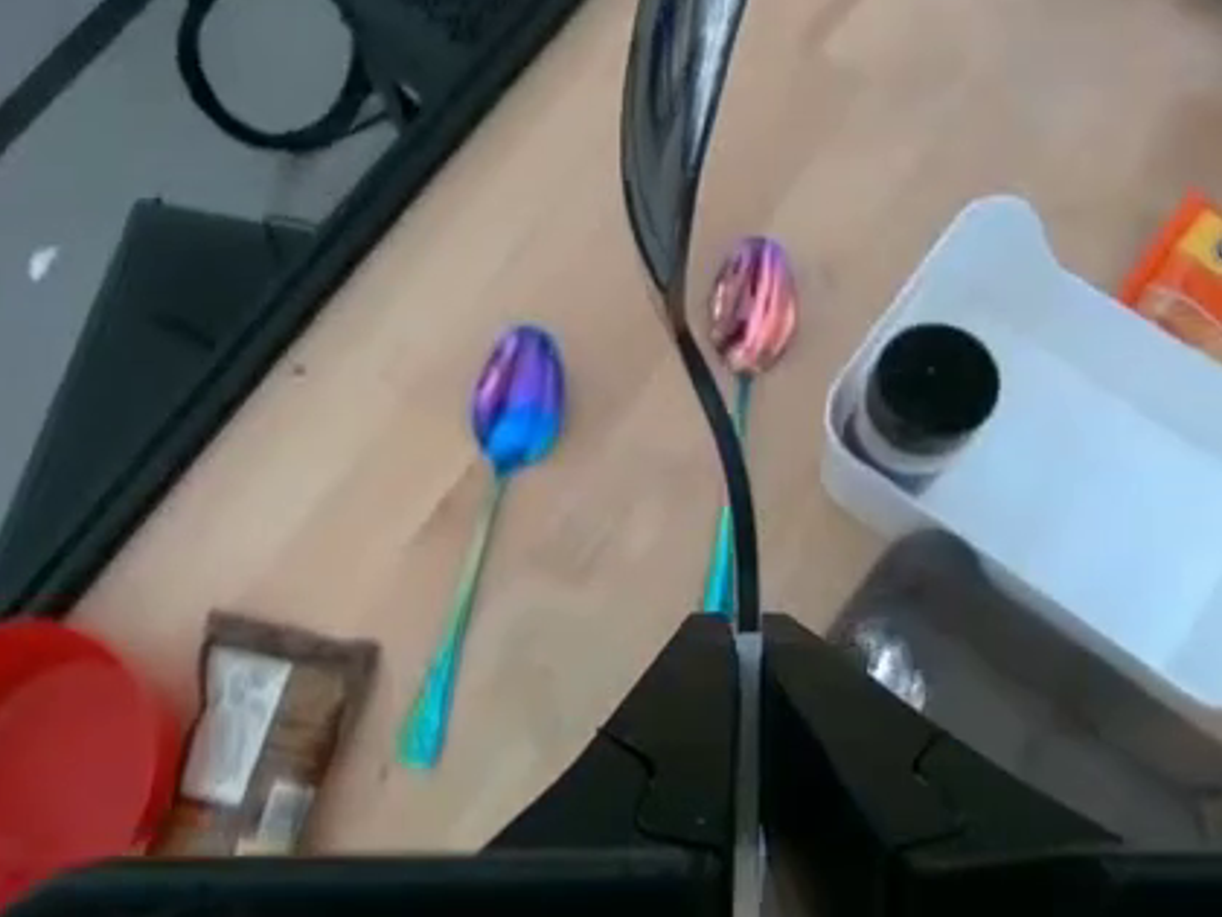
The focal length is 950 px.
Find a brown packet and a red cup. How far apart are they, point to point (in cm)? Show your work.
Brown packet: pixel (289, 676), depth ≈ 41.2 cm
Red cup: pixel (24, 764), depth ≈ 41.4 cm
Difference in the image plane ≈ 12.6 cm
Depth difference = 41.4 − 41.2 = 0.2 cm
Distance = √(difference in the image plane² + depth difference²) = √(12.6² + 0.2²) = 12.6 cm
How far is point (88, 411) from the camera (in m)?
0.846
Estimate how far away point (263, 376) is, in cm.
46.6
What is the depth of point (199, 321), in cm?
86.6
